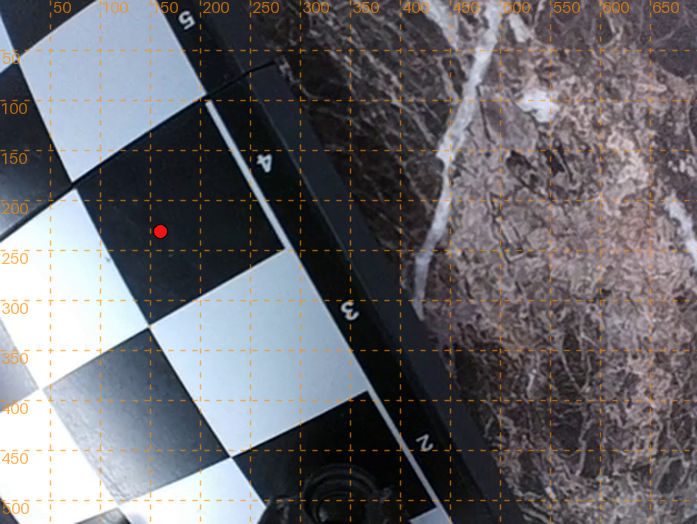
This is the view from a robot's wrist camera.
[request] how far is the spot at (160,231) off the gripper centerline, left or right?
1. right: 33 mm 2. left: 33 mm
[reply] 2. left: 33 mm
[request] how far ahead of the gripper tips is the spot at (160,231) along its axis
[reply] 28 mm
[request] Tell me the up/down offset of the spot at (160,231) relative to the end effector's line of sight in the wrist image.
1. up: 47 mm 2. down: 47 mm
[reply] 1. up: 47 mm
